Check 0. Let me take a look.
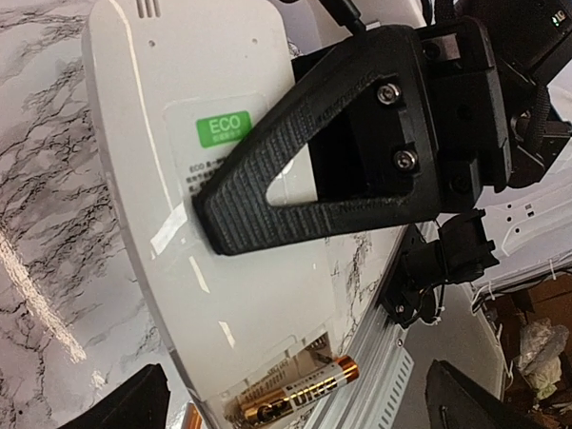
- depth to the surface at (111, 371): 18.4 cm
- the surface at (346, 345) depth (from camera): 33.5 cm
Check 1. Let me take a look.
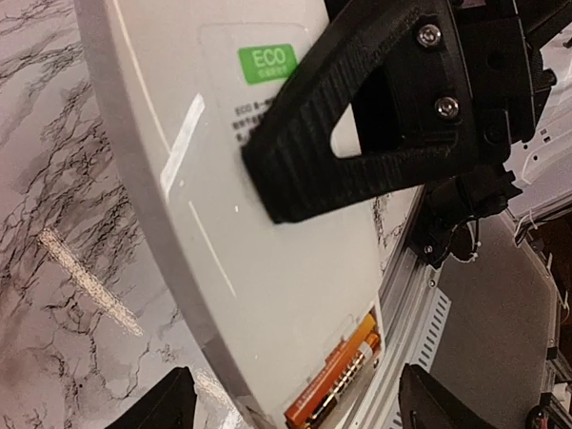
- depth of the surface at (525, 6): 10.1 cm
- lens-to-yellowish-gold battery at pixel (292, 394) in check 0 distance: 9.3 cm
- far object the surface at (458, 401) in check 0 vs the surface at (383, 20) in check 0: the surface at (383, 20) in check 0
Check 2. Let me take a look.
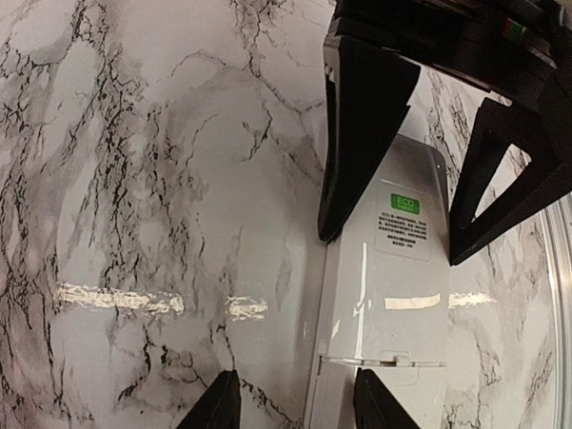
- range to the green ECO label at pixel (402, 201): 12.9 cm
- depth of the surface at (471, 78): 6.9 cm
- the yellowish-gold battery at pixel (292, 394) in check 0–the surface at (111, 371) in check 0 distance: 16.3 cm
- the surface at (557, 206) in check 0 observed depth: 28.8 cm
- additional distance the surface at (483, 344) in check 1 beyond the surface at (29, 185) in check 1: 17.0 cm
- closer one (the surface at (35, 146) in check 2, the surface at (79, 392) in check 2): the surface at (79, 392) in check 2
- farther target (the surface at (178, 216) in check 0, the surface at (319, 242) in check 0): the surface at (319, 242) in check 0
